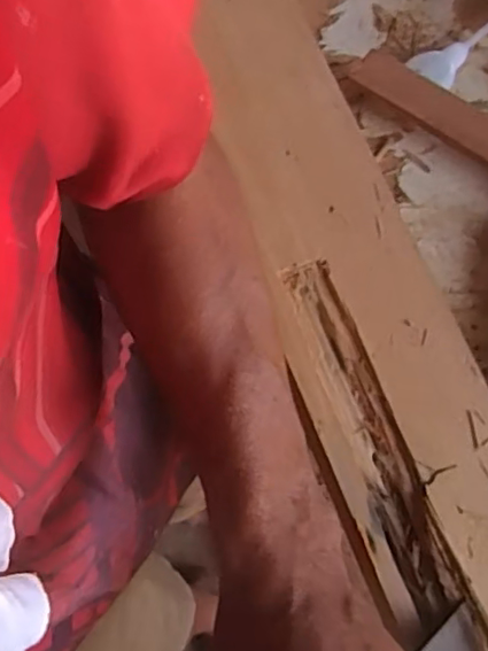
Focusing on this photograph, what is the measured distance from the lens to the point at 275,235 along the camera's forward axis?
0.41 m

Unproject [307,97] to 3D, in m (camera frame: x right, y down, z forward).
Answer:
(0.041, -0.149, 0.434)

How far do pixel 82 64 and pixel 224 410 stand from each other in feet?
0.49

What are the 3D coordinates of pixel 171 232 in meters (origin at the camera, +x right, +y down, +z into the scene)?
(-0.033, -0.042, 0.299)

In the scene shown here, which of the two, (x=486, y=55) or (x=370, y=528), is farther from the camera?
(x=486, y=55)

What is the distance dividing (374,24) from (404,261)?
0.21 metres

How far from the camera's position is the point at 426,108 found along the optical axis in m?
0.45

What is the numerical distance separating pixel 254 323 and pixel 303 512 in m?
0.09

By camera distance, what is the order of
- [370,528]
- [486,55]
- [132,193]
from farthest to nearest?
1. [486,55]
2. [370,528]
3. [132,193]

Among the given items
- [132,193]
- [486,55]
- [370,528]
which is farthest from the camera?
[486,55]

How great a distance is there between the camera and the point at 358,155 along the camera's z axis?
423 millimetres

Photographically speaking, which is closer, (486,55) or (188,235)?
(188,235)

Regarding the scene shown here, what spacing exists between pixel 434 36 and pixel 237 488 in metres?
0.38

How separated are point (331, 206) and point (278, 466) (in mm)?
186

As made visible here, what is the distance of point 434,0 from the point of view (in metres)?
0.50

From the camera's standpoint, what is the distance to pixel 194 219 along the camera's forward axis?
30.4 centimetres

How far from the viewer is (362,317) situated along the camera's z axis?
1.277 ft

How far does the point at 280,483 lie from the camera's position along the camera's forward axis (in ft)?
0.94

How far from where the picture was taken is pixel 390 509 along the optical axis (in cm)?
36.6

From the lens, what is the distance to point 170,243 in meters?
0.30

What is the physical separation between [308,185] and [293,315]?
0.285 ft

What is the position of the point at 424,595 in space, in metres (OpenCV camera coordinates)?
(0.096, 0.144, 0.351)
